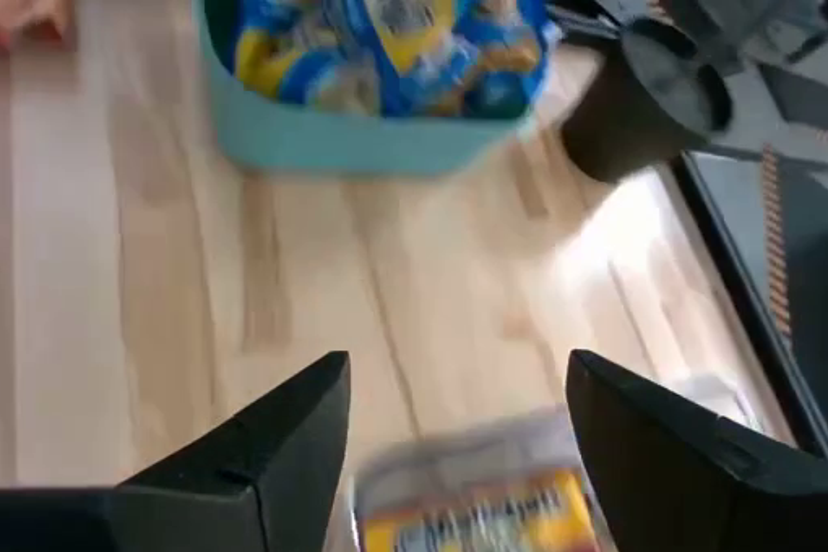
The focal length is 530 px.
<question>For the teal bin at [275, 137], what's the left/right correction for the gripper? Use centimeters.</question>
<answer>left: 8.9 cm</answer>
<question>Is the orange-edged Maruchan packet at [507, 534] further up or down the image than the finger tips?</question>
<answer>down</answer>
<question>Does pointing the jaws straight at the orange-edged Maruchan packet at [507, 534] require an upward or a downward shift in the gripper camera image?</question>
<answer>down</answer>
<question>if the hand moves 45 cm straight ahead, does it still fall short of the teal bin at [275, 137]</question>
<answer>no</answer>
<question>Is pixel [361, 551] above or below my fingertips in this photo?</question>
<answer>below</answer>
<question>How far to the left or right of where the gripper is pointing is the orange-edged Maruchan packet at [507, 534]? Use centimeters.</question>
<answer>right: 2.9 cm</answer>
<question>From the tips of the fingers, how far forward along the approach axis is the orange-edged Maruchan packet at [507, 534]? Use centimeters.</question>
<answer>approximately 10.2 cm</answer>
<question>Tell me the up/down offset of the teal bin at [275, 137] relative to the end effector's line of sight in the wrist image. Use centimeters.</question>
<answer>up: 3.2 cm</answer>
